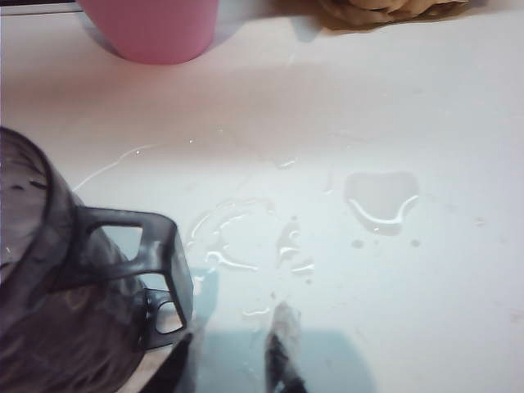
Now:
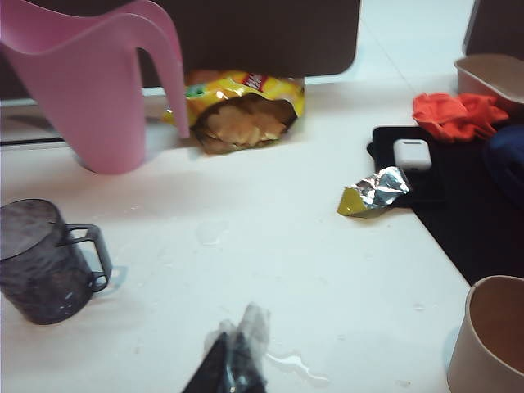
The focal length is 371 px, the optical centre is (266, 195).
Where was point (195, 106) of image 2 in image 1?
out of view
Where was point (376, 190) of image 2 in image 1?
out of view
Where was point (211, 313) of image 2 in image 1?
out of view
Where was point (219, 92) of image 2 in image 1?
out of view
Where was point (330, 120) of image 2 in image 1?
out of view
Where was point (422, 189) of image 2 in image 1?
out of view
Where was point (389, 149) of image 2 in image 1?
out of view
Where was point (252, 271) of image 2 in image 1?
[511, 308]
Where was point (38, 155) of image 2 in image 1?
[25, 25]
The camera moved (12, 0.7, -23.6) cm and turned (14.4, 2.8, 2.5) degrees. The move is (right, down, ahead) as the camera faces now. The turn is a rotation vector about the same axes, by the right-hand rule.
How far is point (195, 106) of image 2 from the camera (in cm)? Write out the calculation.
In image 1: out of view, so can't triangulate
Depth ≈ 55.0 cm
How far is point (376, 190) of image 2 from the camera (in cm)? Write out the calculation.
In image 1: out of view, so can't triangulate
Depth ≈ 43.8 cm
